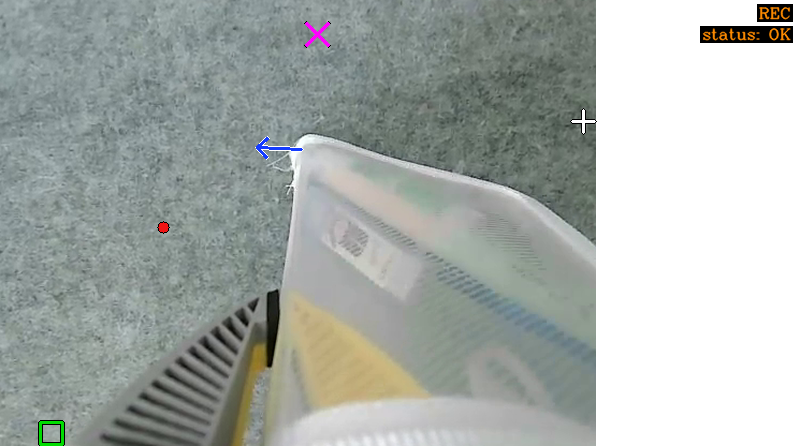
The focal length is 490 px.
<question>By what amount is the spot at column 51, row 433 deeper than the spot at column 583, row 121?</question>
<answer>45 millimetres</answer>
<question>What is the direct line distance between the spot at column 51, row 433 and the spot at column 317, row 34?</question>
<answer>249 millimetres</answer>
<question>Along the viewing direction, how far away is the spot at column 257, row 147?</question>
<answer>232 millimetres</answer>
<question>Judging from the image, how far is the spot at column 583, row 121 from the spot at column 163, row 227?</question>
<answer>199 millimetres</answer>
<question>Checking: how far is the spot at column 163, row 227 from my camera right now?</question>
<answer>235 millimetres</answer>
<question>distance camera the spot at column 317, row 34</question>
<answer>226 millimetres</answer>
